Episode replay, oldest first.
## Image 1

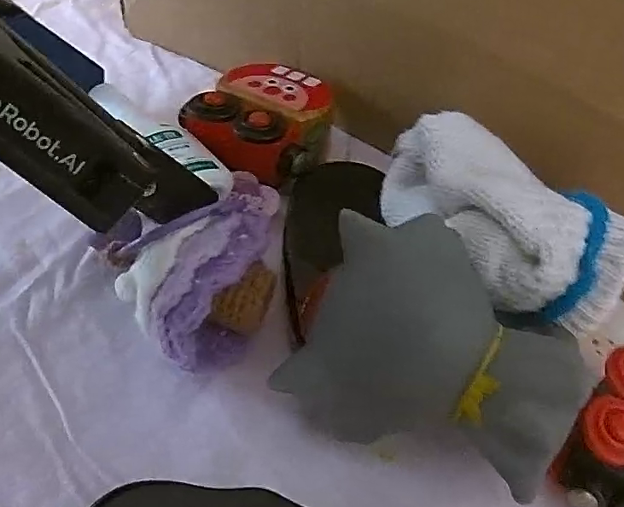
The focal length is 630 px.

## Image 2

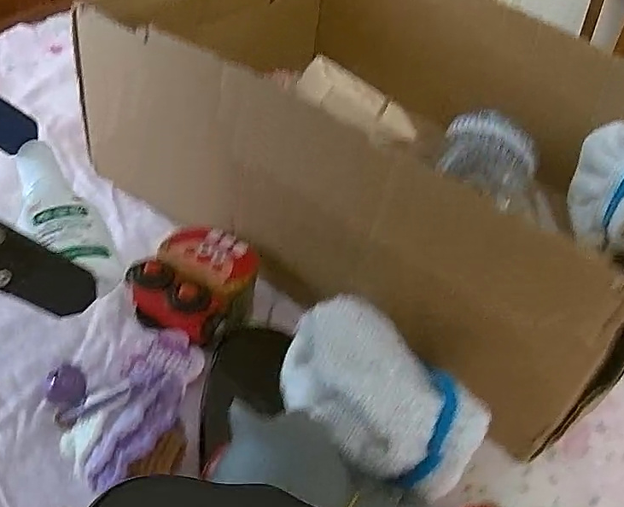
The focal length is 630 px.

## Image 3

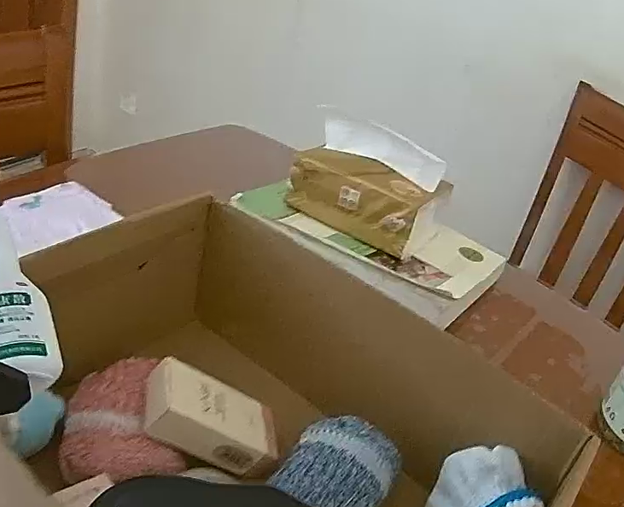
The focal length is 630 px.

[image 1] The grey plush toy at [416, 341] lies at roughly 144 millimeters from the camera.
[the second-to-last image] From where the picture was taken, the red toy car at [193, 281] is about 260 millimeters away.
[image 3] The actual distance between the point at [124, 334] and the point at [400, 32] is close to 1173 millimeters.
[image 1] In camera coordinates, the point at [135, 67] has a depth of 292 millimeters.
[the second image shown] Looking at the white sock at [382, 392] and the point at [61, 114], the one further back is the point at [61, 114].
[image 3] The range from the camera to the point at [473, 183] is 1375 millimeters.
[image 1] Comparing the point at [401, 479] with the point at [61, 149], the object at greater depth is the point at [401, 479].
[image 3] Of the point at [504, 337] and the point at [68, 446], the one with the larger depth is the point at [504, 337].
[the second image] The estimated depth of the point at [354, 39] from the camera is 450 millimeters.
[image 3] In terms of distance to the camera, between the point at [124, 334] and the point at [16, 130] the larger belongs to the point at [16, 130].
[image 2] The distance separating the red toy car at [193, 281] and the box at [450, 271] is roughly 105 millimeters.
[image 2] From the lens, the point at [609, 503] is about 234 millimeters away.
